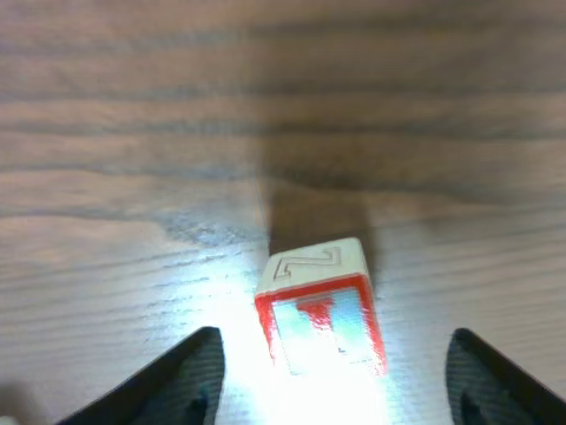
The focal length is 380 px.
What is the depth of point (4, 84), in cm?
11.4
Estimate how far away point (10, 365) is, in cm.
13.5
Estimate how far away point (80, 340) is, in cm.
13.3
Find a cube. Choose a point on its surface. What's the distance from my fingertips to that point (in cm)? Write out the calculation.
Where the fingertips would meet: pixel (327, 348), depth ≈ 9.5 cm
Cube: pixel (314, 293), depth ≈ 9.6 cm
Ahead = object depth - fingertip depth = 9.6 - 9.5 = 0.1 cm
Right of the fingertips ≈ -0.3 cm
Down from the fingertips ≈ -1.3 cm
Total distance = √(ahead² + right² + down²) = √(0.1² + (-0.3)² + (-1.3)²) = 1.3 cm
